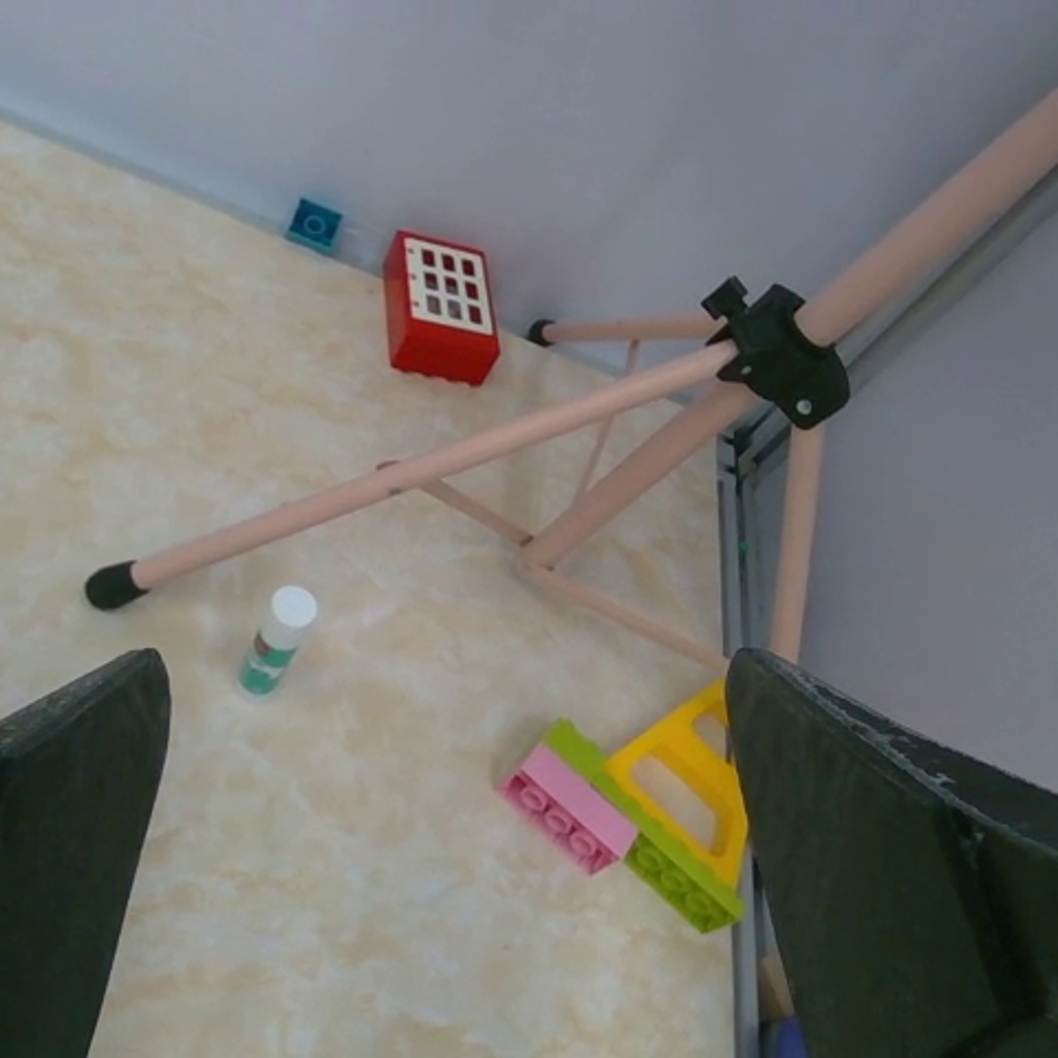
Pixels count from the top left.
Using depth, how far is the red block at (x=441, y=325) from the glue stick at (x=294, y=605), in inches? About 10.3 inches
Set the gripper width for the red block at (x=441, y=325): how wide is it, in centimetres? About 6.8 centimetres
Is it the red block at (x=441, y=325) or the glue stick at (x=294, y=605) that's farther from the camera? The red block
